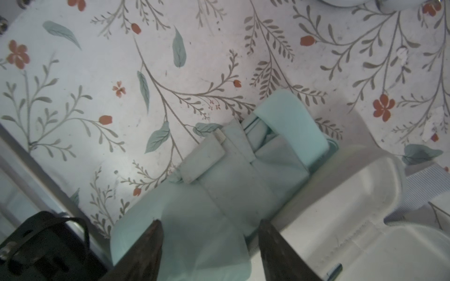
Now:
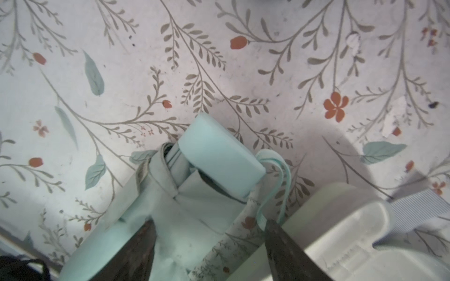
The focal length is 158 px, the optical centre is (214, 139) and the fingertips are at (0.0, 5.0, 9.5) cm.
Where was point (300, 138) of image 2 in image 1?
[350, 131]
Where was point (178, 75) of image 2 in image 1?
[252, 60]
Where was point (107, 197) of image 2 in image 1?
[163, 163]
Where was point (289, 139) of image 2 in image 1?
[340, 131]
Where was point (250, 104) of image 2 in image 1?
[310, 94]
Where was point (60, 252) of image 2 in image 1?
[103, 214]
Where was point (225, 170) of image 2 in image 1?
[301, 139]
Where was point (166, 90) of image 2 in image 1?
[239, 71]
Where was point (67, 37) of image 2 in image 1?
[164, 14]
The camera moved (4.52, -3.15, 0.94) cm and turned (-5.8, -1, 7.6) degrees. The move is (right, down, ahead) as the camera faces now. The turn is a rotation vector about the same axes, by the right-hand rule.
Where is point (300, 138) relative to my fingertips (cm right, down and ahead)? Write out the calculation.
Same point in image 1: (350, 131)
Lens distortion: small
Without the rotation = (350, 131) rotated by (5.8, 1, -7.6) degrees = (354, 96)
Shift in x = 354 − 300 = 54 px
Pixels from centre = 354 − 214 = 140 px
Depth = (focal length × move right − pixels from centre × move ahead) / shift = (158 × 4.52 − 140 × 0.94) / 54 = (714.16 − 131.6) / 54 = 582.56 / 54 = 10.8 cm
Right of the camera = (x − centre x) × depth / focal length = (300 − 214) × 10.8 / 158 = 5.9 cm
Down from the camera = (y − centre y) × depth / focal length = (138 − 139) × 10.8 / 158 = -0.1 cm
From the fingertips = (right, down, depth) − fingertips = (5.9, -0.1, 10.8) − (0.0, 5.0, 9.5) = (5.9, -5.1, 1.3) cm
Between the fingers? no
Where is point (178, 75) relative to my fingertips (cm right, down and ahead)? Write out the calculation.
Same point in image 1: (252, 60)
Lens distortion: small
Without the rotation = (252, 60) rotated by (5.8, 1, -7.6) degrees = (245, 34)
Shift in x = 245 − 178 = 67 px
Pixels from centre = 245 − 214 = 31 px
Depth = (focal length × move right − pixels from centre × move ahead) / shift = (158 × 4.52 − 31 × 0.94) / 67 = (714.16 − 29.14) / 67 = 685.02 / 67 = 10.2 cm
Right of the camera ≈ -2.3 cm
Down from the camera ≈ -3.8 cm
From the fingertips = (right, down, depth) − fingertips = (-2.3, -3.8, 10.2) − (0.0, 5.0, 9.5) = (-2.3, -8.8, 0.7) cm
Between the fingers? no
